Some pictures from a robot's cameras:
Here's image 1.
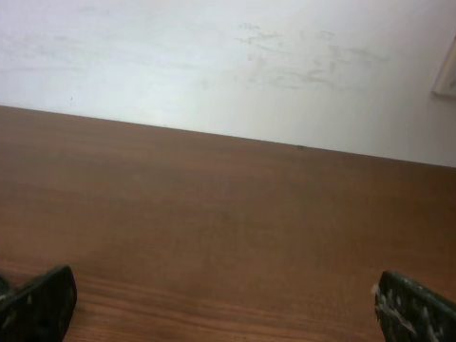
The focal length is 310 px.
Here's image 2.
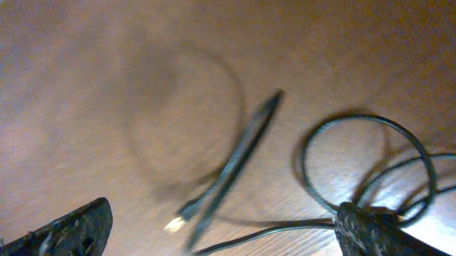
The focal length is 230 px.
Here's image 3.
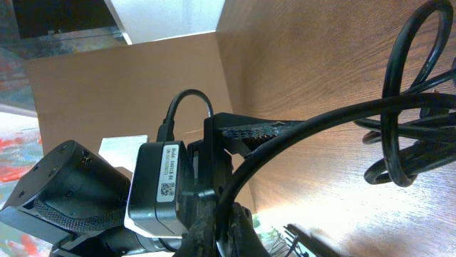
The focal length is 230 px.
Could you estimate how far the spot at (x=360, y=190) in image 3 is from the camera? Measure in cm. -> 35.0 cm.
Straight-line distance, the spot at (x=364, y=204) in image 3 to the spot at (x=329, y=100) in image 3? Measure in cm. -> 16.8 cm.
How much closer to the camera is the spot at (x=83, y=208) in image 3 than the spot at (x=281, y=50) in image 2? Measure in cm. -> 5.8 cm.
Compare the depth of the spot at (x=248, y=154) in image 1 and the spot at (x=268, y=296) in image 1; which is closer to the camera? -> The spot at (x=268, y=296) in image 1.
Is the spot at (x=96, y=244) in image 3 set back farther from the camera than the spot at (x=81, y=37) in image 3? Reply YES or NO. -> NO.
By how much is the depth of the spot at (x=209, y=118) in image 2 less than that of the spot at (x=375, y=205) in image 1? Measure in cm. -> 22.6 cm.
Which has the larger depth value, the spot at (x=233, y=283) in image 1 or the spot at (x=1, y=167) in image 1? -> The spot at (x=1, y=167) in image 1.
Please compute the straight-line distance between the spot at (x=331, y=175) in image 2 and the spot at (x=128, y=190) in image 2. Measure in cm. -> 20.8 cm.
